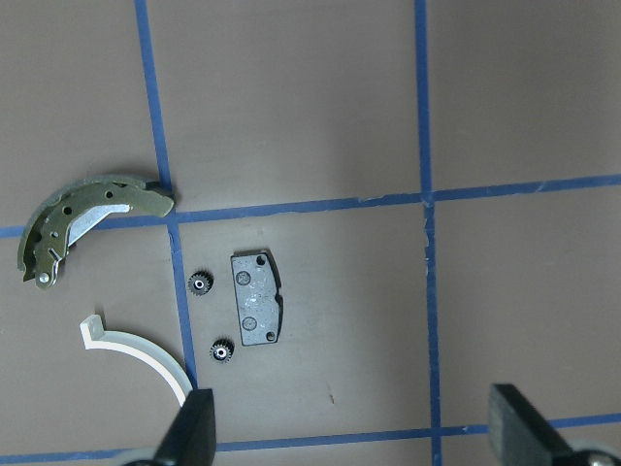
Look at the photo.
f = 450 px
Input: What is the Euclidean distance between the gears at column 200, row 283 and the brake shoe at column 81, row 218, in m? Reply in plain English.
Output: Measured in 3D, the distance from the gears at column 200, row 283 to the brake shoe at column 81, row 218 is 0.121 meters.
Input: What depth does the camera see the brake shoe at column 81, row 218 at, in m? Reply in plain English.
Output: Along the camera's viewing axis, the brake shoe at column 81, row 218 is 0.408 meters out.
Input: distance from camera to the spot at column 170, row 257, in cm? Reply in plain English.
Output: The depth of the spot at column 170, row 257 is 42.8 centimeters.
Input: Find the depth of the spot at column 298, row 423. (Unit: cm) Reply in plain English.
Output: Looking through the camera, the spot at column 298, row 423 is about 45.6 centimeters away.
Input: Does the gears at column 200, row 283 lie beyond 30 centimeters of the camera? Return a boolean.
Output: True
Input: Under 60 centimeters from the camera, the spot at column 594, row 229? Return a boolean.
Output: True
